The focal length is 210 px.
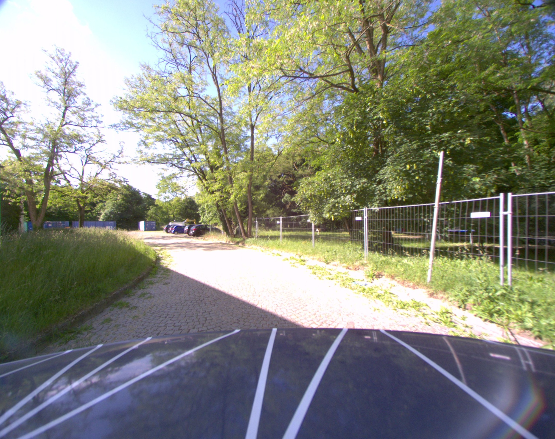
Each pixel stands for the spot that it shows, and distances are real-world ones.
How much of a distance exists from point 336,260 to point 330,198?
7.99 feet

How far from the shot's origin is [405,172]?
236 inches

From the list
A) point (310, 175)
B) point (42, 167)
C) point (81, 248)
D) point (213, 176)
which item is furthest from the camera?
point (310, 175)

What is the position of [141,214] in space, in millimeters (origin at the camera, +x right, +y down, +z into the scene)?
(-41943, -1588, 64356)

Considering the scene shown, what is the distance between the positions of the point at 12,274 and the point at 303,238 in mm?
18442

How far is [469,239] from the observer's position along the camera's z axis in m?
6.35

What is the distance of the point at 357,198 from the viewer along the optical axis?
860 centimetres

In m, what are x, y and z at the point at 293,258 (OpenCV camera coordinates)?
(0.78, 1.92, 10.19)

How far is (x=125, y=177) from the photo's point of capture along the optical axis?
29227 millimetres

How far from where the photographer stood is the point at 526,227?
659cm

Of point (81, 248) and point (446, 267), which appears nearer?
point (81, 248)

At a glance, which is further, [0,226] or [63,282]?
[0,226]

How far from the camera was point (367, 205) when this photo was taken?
25.9ft

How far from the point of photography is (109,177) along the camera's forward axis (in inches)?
1115

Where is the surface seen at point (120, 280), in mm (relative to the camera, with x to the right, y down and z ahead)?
(-4159, 1619, 5468)

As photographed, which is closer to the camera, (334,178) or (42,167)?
(334,178)

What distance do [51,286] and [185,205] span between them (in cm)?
7031

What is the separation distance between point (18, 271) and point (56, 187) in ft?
69.6

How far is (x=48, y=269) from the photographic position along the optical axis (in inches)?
155

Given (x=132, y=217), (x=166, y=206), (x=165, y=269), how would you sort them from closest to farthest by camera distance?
(x=165, y=269) → (x=132, y=217) → (x=166, y=206)

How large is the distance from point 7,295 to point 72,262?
1.35 meters

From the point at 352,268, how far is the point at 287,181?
36.7m

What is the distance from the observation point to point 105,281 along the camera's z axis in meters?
5.29
